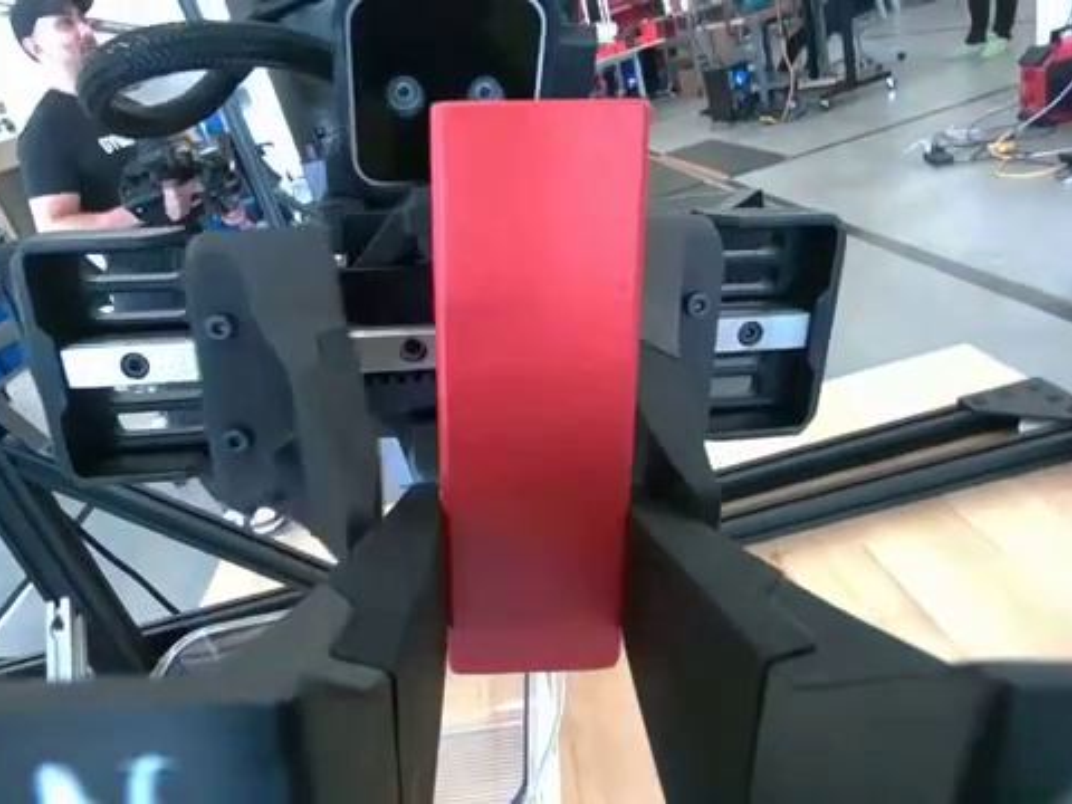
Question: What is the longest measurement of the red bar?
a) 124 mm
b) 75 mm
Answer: b)

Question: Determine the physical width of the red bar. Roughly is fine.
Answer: 25 mm

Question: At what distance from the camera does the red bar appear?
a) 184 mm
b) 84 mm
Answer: b)

